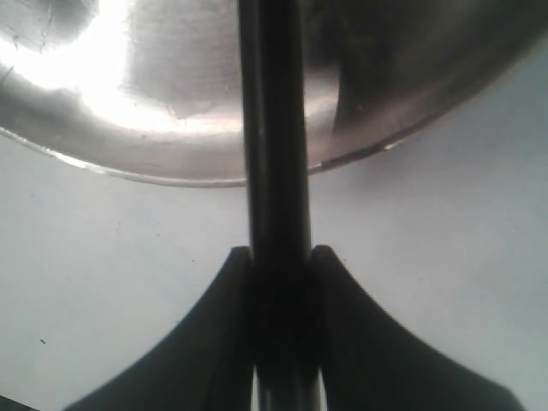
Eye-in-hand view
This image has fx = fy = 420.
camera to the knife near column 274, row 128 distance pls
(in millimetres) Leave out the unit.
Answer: 104
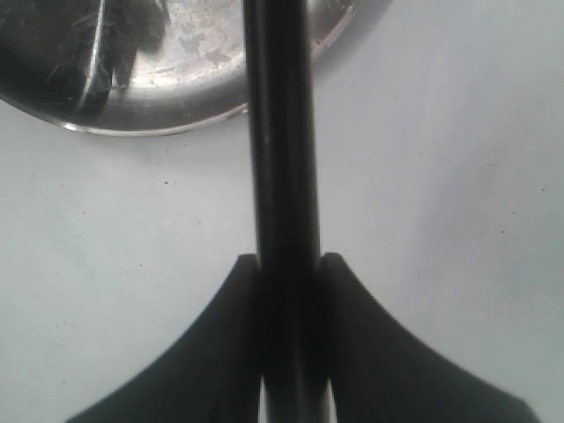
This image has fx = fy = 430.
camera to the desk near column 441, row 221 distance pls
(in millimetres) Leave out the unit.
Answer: 220
